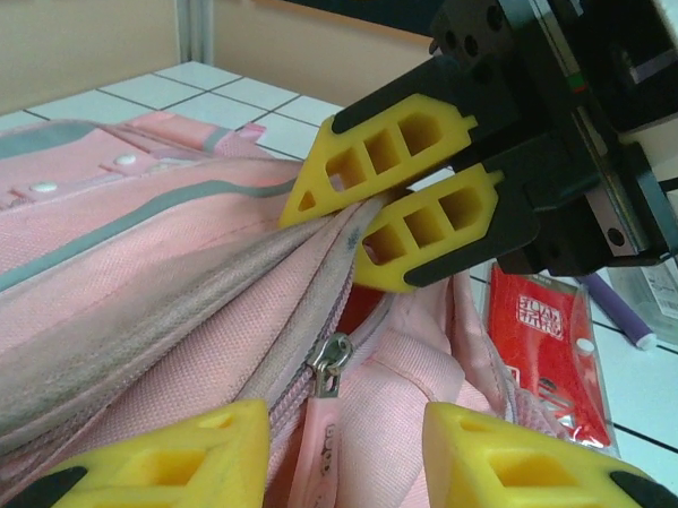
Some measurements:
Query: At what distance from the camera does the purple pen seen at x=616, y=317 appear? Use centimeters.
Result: The distance between the lens and the purple pen seen at x=616, y=317 is 36 centimeters.
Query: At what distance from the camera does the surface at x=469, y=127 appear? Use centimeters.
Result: The distance between the lens and the surface at x=469, y=127 is 12 centimeters.
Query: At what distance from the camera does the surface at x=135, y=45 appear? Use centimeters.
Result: The distance between the lens and the surface at x=135, y=45 is 65 centimeters.
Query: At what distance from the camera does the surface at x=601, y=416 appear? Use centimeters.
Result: The distance between the lens and the surface at x=601, y=416 is 28 centimeters.
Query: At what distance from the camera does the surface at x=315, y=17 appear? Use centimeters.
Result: The distance between the lens and the surface at x=315, y=17 is 67 centimeters.
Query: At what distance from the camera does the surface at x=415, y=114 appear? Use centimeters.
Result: The distance between the lens and the surface at x=415, y=114 is 13 centimeters.
